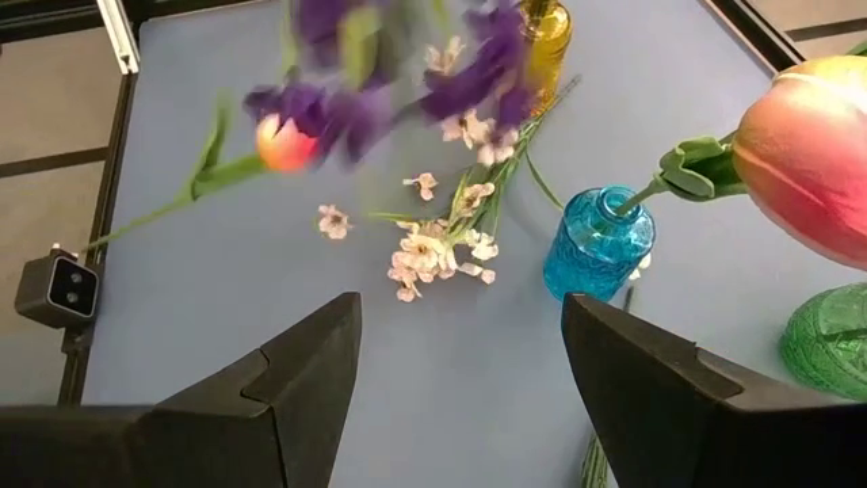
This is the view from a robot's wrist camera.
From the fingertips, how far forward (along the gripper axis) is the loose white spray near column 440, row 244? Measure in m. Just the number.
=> 0.243
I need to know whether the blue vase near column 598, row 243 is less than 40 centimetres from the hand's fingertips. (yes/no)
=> Yes
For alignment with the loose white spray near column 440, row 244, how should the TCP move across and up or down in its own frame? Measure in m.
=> left 0.004; down 0.075
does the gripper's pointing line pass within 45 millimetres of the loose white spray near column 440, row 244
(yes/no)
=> No
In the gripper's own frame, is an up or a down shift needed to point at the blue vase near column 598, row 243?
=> down
